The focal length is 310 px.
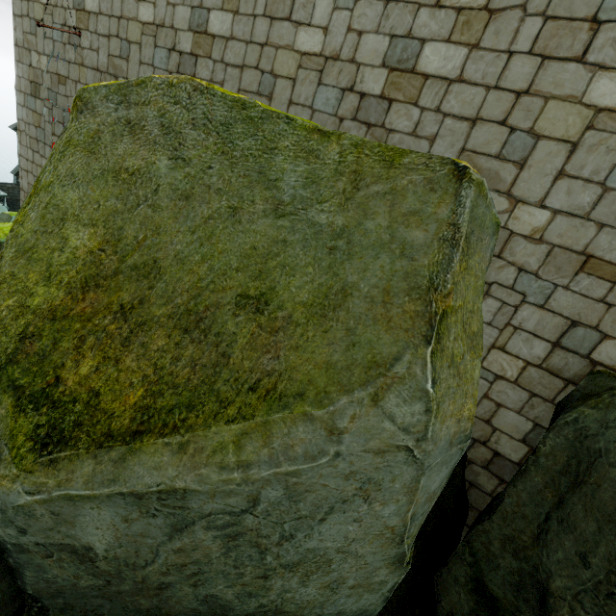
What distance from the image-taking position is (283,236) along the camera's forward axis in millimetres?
2039

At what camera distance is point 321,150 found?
2068 mm

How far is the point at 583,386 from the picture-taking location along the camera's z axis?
2898 mm

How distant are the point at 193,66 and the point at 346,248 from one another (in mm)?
6116

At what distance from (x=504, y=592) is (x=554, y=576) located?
0.68m

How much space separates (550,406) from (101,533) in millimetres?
4919

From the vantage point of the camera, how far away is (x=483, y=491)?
15.4 ft

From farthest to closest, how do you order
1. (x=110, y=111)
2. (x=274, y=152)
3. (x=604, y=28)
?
(x=604, y=28)
(x=110, y=111)
(x=274, y=152)

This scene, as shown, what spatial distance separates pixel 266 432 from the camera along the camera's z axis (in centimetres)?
167

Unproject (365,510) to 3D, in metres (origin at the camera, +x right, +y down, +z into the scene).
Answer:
(0.35, 1.24, 1.89)

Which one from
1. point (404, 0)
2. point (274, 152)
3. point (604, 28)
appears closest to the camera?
point (274, 152)

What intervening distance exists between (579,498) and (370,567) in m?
1.84

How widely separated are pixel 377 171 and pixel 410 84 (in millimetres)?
3204

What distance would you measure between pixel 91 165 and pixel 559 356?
5.31m

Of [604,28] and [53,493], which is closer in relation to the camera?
[53,493]

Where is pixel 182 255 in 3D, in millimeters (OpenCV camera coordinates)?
(-884, -369, 2168)

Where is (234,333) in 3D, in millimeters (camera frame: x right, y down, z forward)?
(-459, 159, 1918)

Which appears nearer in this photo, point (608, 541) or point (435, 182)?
point (435, 182)

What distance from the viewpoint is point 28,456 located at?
1684 millimetres

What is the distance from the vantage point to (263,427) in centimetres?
167

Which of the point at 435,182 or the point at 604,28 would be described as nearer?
the point at 435,182

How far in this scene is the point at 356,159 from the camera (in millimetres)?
1974

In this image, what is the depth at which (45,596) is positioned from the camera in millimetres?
2059
